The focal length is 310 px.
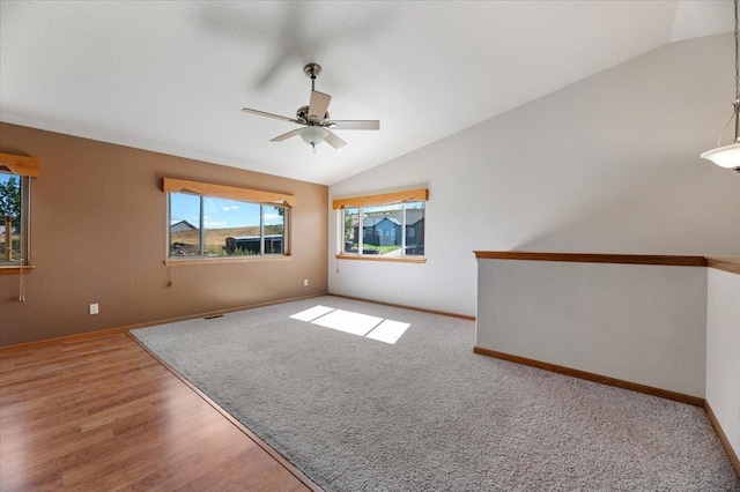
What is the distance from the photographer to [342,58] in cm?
278

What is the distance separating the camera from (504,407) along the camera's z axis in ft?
6.89

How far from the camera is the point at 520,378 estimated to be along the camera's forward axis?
8.36 ft

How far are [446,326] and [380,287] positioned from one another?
5.55 feet

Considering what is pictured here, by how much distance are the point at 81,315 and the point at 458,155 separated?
519 cm

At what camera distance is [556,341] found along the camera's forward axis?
2668 millimetres

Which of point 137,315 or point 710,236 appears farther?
point 137,315

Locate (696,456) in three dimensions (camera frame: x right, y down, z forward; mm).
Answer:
(1713, 1106, 1619)

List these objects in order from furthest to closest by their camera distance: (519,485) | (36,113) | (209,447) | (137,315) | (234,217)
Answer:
(234,217)
(137,315)
(36,113)
(209,447)
(519,485)

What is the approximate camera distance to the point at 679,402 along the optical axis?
2158mm

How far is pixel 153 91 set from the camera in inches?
118

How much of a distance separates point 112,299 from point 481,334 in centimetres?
435

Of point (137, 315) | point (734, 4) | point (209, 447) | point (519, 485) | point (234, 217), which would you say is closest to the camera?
point (519, 485)

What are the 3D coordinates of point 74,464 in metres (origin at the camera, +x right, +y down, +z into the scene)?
(-1.48, 1.10, 1.55)

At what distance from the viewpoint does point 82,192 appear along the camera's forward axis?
3.56m

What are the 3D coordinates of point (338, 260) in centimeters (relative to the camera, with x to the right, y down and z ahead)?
(-64, 29, 621)

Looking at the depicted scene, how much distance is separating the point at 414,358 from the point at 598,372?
149cm

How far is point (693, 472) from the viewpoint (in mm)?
1507

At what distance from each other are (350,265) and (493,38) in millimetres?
4185

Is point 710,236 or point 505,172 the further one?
point 505,172

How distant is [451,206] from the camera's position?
457 cm

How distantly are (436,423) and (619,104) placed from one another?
3.77 meters
